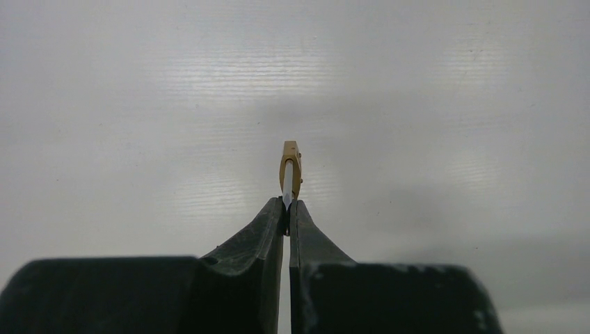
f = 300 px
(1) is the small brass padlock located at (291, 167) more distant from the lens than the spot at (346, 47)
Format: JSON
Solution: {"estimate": false}
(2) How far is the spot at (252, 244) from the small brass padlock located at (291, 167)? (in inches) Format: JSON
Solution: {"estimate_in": 4}
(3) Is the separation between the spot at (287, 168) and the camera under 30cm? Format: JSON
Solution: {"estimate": true}
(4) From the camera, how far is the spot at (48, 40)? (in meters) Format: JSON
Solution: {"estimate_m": 0.27}
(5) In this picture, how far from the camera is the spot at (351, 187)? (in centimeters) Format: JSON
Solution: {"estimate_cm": 32}
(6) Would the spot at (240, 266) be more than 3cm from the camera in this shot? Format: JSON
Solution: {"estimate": true}
